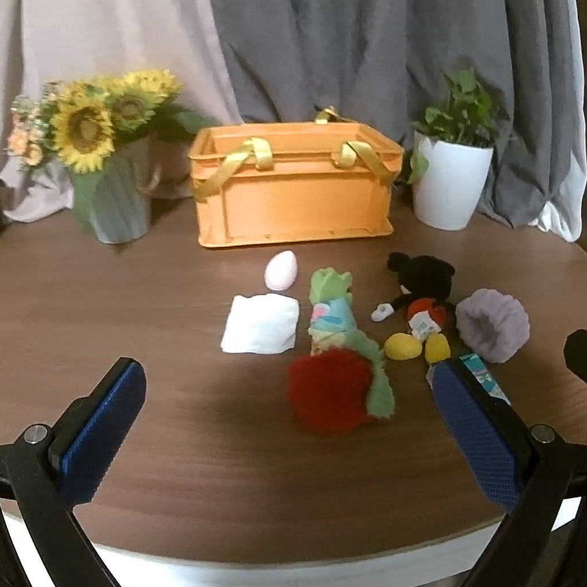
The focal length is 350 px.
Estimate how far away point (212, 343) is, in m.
0.35
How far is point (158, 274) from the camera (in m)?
0.45
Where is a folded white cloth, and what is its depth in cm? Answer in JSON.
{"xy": [261, 324], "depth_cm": 36.5}
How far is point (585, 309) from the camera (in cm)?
37.3
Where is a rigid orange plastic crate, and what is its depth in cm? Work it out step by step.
Location: (290, 190)
Edges: (192, 189), (397, 175)
Apparent size = √((397 − 192)² + (189 − 175)²) = 205 px
Actual size ≈ 27.6 cm
Distance from the camera = focal length × actual size ÷ apparent size = 350 × 27.6 ÷ 205 = 47.1 cm
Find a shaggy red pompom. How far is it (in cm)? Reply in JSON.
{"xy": [330, 395], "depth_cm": 24.6}
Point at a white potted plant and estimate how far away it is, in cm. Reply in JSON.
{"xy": [453, 170], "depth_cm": 48.6}
